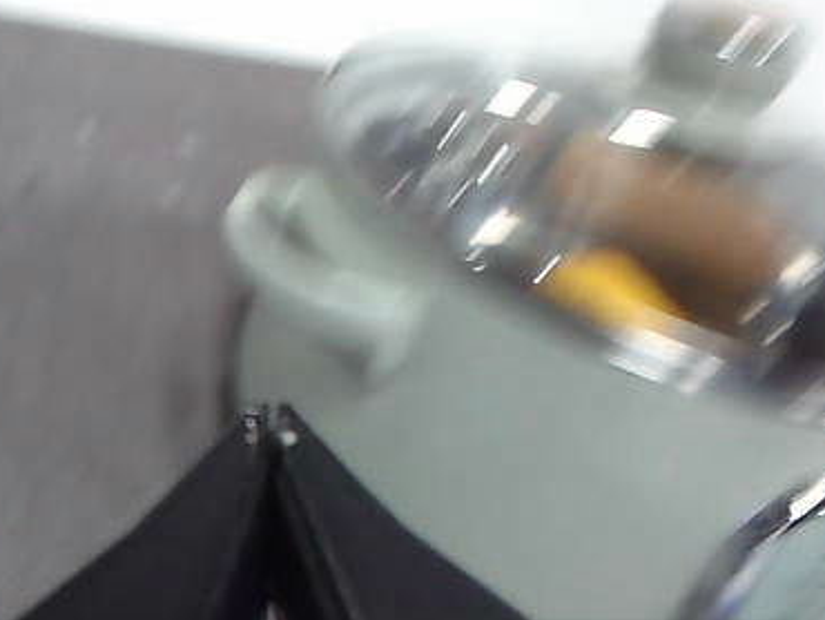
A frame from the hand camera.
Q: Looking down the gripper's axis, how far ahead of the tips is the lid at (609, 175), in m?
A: Estimated 0.284m.
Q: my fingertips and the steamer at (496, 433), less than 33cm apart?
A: Yes.
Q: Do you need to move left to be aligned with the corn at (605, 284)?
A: No.
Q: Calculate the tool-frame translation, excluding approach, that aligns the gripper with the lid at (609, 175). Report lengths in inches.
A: Go 5.5in right and 2.0in down.
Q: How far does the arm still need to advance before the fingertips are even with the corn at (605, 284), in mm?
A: Approx. 247mm.
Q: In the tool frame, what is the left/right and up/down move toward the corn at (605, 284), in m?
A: It's 0.131m right and 0.085m down.
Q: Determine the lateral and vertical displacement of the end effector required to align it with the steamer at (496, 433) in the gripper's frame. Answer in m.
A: Move 0.060m right and 0.071m down.
